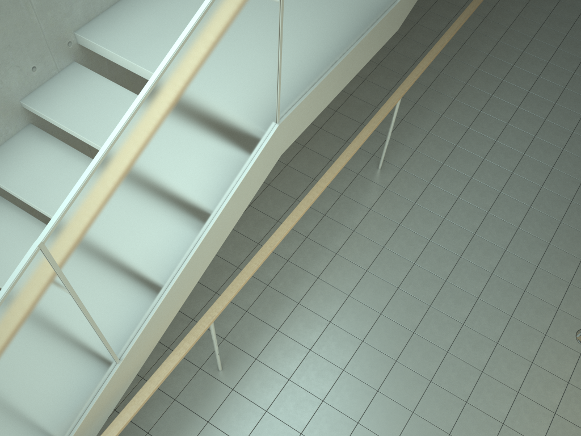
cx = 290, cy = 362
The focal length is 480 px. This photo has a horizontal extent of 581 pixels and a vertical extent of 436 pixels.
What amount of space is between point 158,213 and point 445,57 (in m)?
5.13

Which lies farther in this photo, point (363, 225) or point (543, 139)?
point (543, 139)

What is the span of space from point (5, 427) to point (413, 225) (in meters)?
3.84

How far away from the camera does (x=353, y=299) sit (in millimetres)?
4234

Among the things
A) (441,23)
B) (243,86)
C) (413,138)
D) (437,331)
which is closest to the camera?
(243,86)

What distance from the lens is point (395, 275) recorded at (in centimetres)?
436

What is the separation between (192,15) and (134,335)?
2262 millimetres

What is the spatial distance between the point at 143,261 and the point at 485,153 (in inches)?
167

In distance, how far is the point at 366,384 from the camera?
12.8ft

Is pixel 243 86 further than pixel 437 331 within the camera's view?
No

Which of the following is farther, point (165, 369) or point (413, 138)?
point (413, 138)

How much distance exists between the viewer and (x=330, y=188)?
4.75 m

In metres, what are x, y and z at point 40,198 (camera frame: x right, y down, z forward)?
(-1.51, -0.99, 2.92)

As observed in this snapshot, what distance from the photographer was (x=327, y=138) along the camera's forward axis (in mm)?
5028

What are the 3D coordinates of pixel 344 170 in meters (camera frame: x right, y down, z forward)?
(0.54, -1.93, 4.86)

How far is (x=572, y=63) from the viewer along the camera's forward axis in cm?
576

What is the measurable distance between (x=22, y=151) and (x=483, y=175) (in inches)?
164

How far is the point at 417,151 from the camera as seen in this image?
5.02 meters

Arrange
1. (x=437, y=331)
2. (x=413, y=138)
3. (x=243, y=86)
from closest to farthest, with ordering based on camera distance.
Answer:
(x=243, y=86), (x=437, y=331), (x=413, y=138)

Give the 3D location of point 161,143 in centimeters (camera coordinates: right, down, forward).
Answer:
(-53, -90, 199)

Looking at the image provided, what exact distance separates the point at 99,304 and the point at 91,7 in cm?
224

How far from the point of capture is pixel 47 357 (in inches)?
82.4

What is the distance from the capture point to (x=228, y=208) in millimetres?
2759
